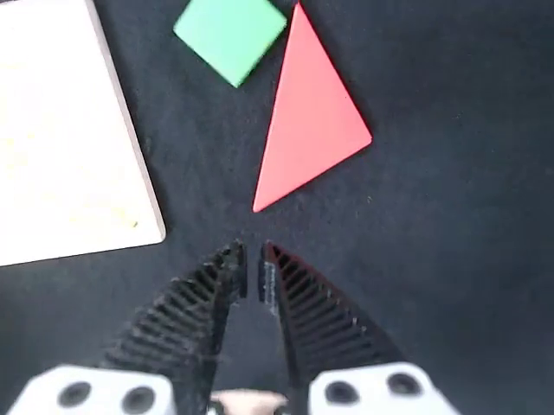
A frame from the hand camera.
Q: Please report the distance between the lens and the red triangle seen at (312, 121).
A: 0.194 m
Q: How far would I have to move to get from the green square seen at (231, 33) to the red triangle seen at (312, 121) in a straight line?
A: 0.055 m
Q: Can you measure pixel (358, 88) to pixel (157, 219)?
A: 0.128 m
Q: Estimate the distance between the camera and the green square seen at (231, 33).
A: 0.174 m
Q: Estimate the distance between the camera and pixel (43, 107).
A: 0.198 m
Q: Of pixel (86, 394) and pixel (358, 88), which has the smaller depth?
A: Pixel (86, 394)
